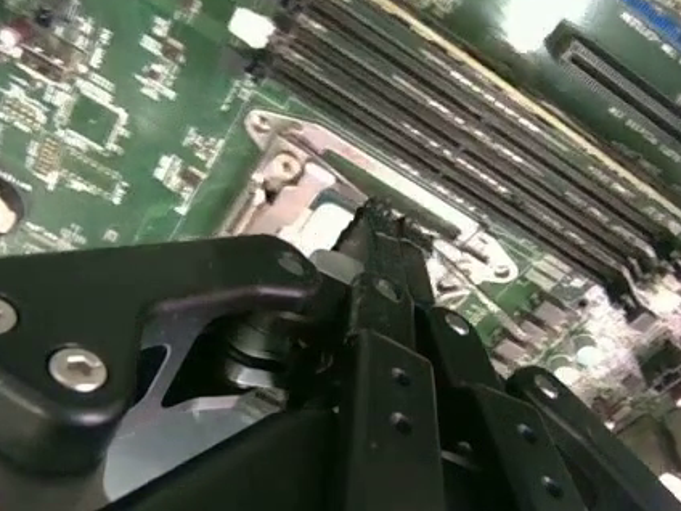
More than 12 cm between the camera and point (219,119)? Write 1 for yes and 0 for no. 1
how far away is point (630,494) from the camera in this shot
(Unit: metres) 0.095 m
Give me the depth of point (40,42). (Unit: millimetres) 181 mm
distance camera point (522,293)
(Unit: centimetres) 22.2 cm
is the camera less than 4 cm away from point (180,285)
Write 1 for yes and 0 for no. 0
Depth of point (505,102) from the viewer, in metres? 0.183 m
